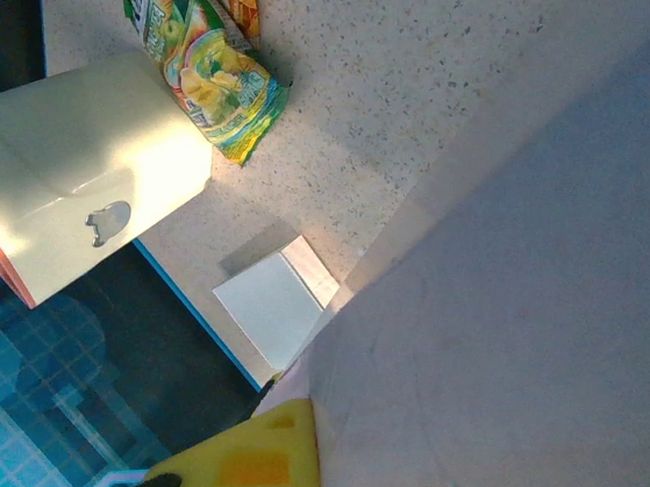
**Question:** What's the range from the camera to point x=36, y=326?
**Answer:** 69 centimeters

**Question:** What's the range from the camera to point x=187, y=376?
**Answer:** 78 centimeters

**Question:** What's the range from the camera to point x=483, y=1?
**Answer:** 21 centimeters

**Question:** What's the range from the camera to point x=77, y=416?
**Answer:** 68 centimeters

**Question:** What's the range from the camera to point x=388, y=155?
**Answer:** 30 centimeters

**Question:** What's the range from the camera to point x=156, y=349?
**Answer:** 77 centimeters

